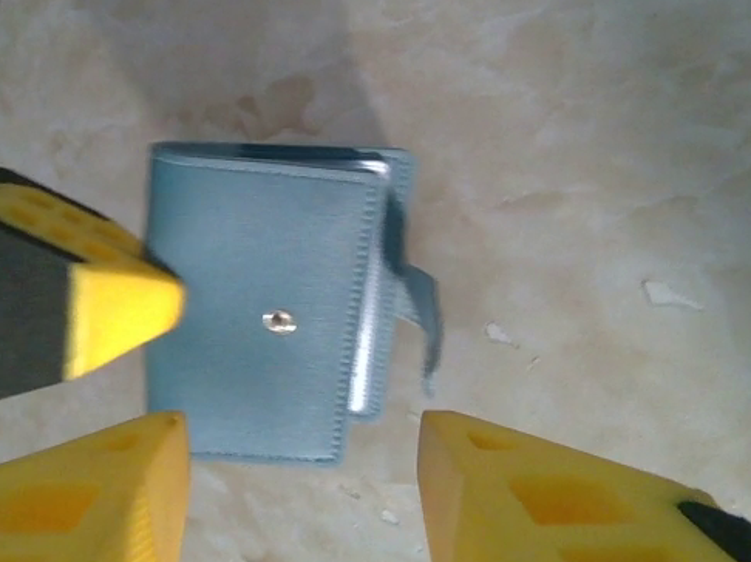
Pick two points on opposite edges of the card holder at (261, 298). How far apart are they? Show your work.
Physical size ~ 10.3 cm
Edge pixels: (289, 463), (299, 145)
Apparent size = sqrt((299 - 289)**2 + (463 - 145)**2) = 318 px
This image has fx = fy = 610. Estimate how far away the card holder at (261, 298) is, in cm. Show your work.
Distance from the camera = focal length * physical size / apparent size = 610 * 10.3 / 318 = 19.8 cm
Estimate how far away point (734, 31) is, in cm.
18.0
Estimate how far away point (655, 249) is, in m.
0.186
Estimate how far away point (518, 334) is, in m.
0.206
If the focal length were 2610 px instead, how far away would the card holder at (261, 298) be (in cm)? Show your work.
Distance from the camera = focal length * physical size / apparent size = 2610 * 10.3 / 318 = 84.5 cm
